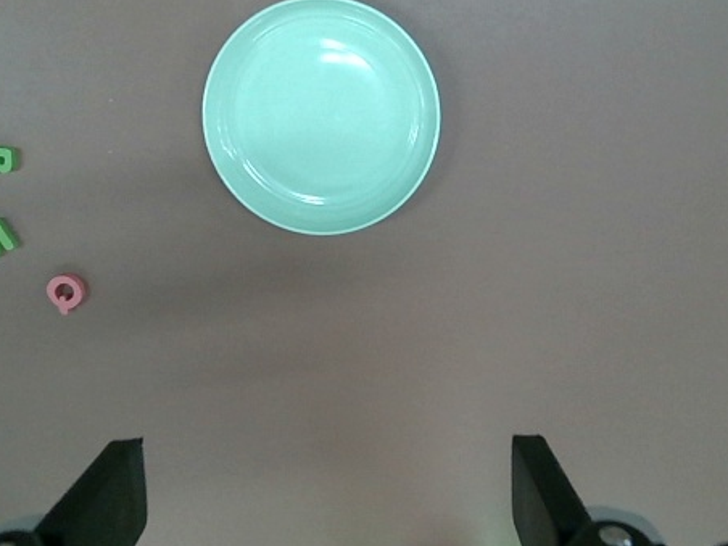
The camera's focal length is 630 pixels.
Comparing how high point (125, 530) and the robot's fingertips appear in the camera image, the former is lower.
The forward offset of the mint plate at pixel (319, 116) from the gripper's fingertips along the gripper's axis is 39.0 centimeters.
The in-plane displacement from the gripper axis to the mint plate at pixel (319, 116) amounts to 2.8 centimeters left and 10.6 centimeters up.
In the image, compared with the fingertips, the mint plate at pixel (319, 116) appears higher.
